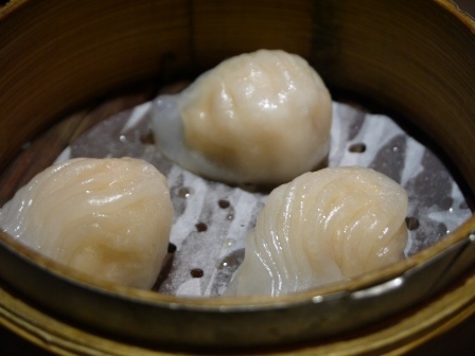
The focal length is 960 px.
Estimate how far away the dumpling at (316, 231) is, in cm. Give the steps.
Edges: (225, 291), (406, 244)
Actual span ≈ 4.9 cm
Span in the image = √((406 − 225)² + (291 − 244)²) = 187 px
Distance from the camera = focal length × actual span / span in the image = 960 × 4.9 / 187 = 25.2 cm
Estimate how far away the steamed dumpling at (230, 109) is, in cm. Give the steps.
Edges: (151, 117), (331, 117)
Actual span ≈ 5.4 cm
Span in the image = 331 − 151 = 180 px
Distance from the camera = focal length × actual span / span in the image = 960 × 5.4 / 180 = 28.8 cm
